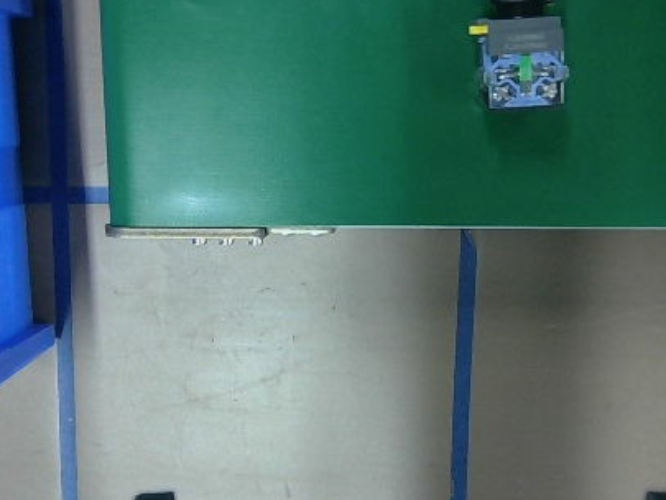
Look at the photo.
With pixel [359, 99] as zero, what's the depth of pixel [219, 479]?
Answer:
Roughly 10.9 centimetres
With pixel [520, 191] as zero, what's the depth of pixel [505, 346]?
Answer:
Roughly 8.4 centimetres
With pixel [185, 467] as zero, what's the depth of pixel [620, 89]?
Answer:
Roughly -11.6 centimetres
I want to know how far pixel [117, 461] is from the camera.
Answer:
Roughly 47.5 centimetres
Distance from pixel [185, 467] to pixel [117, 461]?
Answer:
Roughly 4.2 centimetres
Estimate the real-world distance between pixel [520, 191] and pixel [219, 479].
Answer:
Roughly 25.6 centimetres
